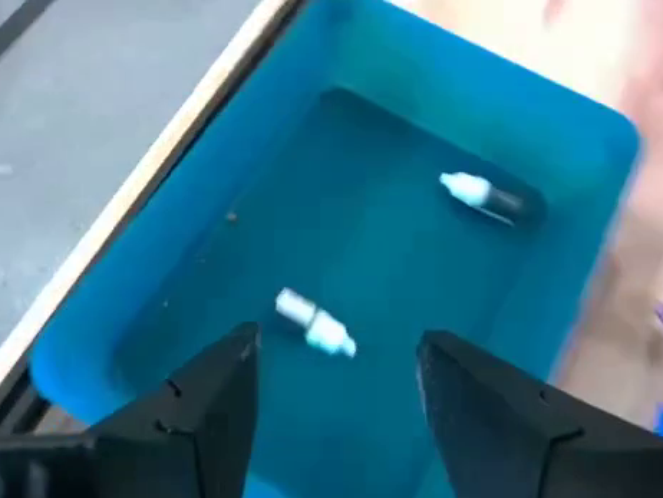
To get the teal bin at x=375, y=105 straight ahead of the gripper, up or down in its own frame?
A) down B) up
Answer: B
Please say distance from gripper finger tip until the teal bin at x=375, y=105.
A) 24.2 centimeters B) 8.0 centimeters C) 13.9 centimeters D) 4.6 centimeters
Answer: A
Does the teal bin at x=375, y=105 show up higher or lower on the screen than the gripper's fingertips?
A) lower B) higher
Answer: B
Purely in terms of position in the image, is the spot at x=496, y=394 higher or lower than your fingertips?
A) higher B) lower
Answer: B
